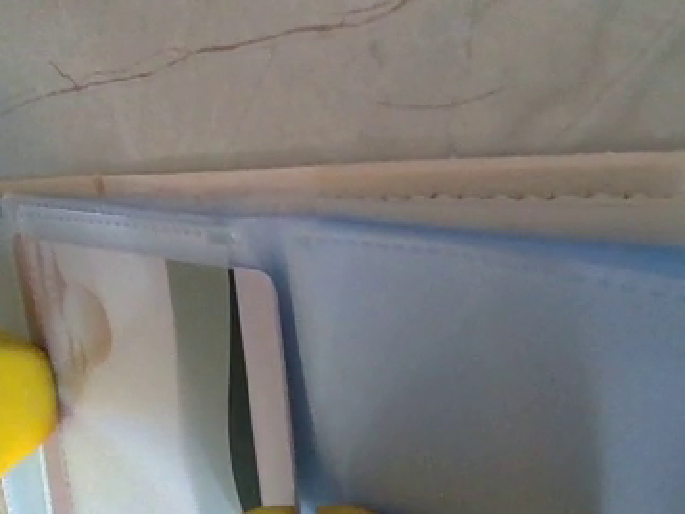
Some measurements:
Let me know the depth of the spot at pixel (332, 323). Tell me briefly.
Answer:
8.7 cm, roughly.
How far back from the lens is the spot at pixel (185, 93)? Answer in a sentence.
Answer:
It's about 9.6 cm away.
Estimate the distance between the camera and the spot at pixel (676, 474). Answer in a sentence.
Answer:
The camera is 6.6 cm from the spot at pixel (676, 474).
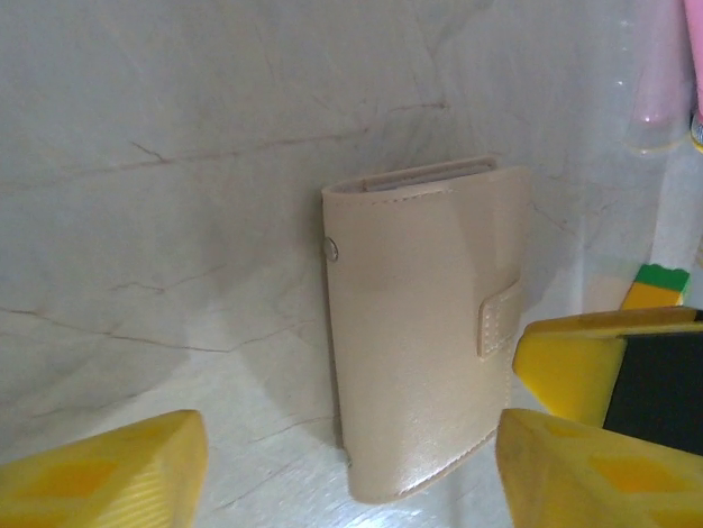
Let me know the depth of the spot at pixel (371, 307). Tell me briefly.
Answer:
12.3 cm, roughly.
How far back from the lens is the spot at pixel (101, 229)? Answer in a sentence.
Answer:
It's about 8.9 cm away.
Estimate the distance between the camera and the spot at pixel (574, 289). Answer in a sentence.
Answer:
The camera is 26.9 cm from the spot at pixel (574, 289).
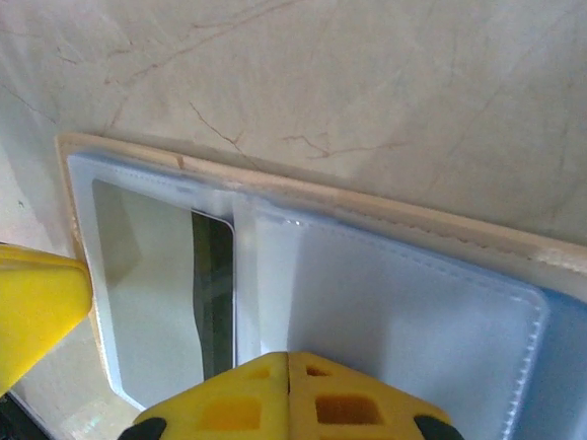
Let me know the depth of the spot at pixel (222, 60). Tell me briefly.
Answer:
8.7 cm, roughly.
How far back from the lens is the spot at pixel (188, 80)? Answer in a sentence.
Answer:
It's about 9.4 cm away.
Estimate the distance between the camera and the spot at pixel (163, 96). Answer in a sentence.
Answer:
The camera is 10.1 cm from the spot at pixel (163, 96).
